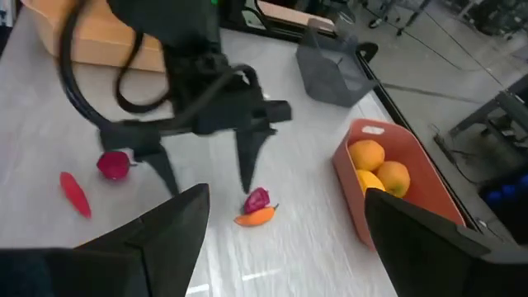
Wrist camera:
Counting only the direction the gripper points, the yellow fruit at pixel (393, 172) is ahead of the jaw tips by 29.7 centimeters.
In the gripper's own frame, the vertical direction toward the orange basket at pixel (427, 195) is down.
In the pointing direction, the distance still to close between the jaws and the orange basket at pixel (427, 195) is 28.6 centimeters.
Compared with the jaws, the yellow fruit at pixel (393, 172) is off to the right.
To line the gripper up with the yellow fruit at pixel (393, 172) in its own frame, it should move 19.4 centimeters right and 12.9 centimeters down.
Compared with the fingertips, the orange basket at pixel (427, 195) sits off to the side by 25.3 centimeters right.
